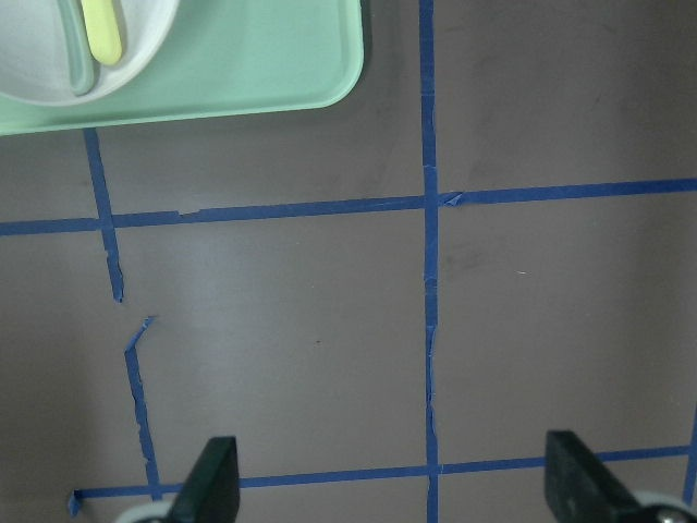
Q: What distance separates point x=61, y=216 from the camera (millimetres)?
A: I'd say 373 mm.
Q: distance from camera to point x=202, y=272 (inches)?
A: It's roughly 15.3 in from the lens.
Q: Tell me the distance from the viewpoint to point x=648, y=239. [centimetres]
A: The depth is 39.4 cm.
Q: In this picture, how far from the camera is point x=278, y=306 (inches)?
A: Approximately 15.7 in.
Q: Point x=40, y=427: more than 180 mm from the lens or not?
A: Yep
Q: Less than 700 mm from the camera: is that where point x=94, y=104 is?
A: Yep
